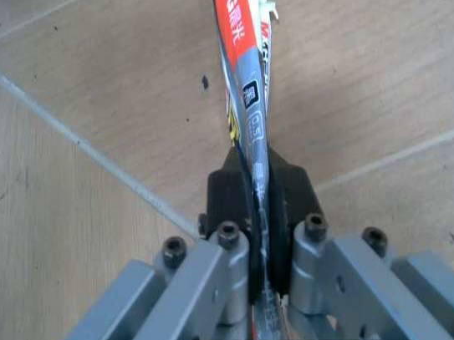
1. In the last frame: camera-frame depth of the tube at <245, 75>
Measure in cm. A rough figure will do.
12 cm
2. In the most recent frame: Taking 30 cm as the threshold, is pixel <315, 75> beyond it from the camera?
Nope
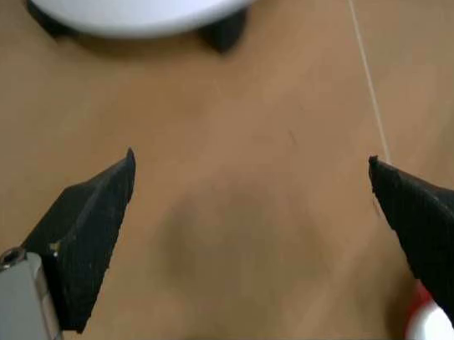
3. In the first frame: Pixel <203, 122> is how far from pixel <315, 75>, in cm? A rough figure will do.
6 cm
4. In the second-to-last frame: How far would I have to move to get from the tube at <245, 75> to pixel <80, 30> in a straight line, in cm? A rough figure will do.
13 cm
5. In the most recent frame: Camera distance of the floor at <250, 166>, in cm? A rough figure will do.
28 cm
